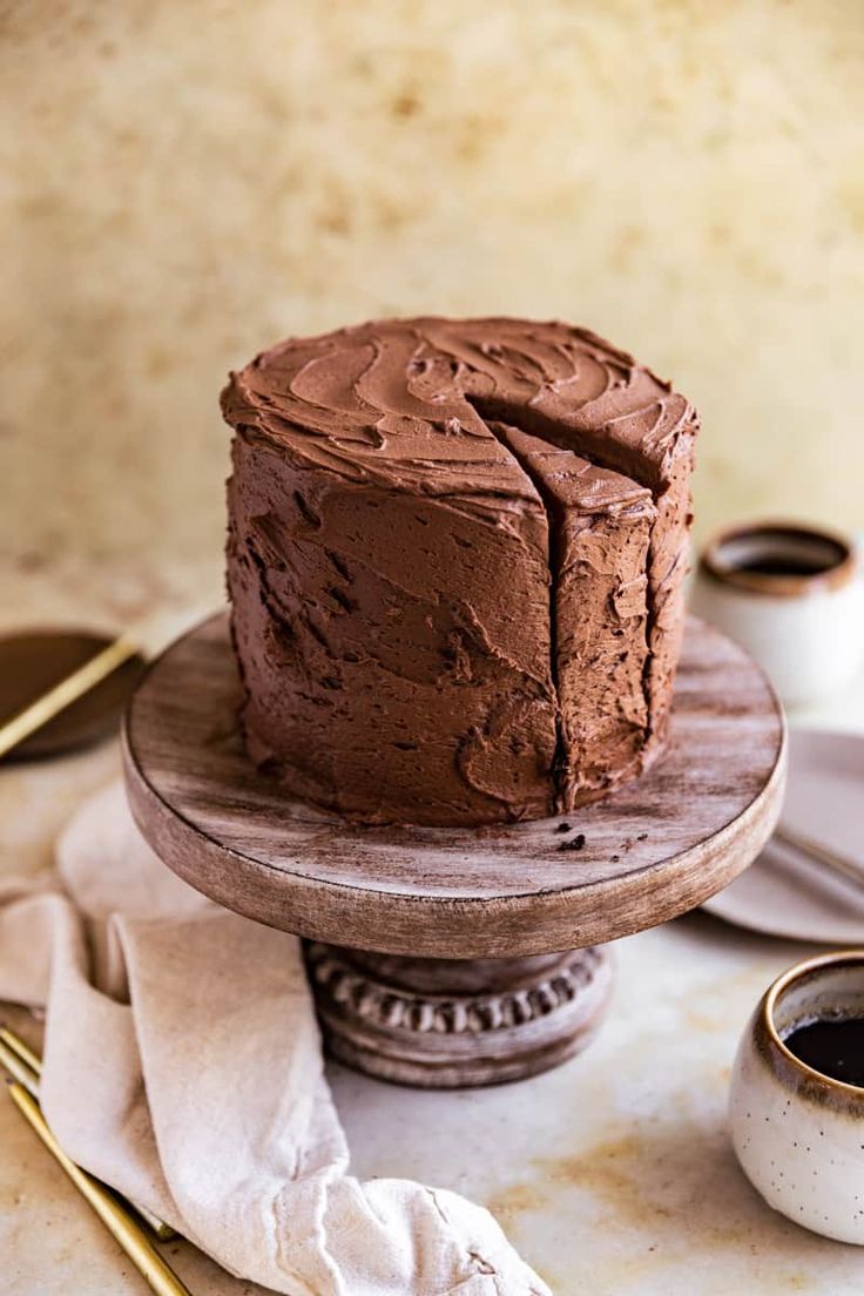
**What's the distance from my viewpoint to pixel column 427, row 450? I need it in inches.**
32.2

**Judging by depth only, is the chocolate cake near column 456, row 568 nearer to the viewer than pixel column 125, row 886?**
Yes.

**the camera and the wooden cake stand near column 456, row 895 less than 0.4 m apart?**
No.

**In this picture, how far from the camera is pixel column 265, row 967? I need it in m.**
0.921

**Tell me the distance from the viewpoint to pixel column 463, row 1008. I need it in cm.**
90.8

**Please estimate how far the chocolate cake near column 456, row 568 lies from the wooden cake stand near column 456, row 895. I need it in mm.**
114

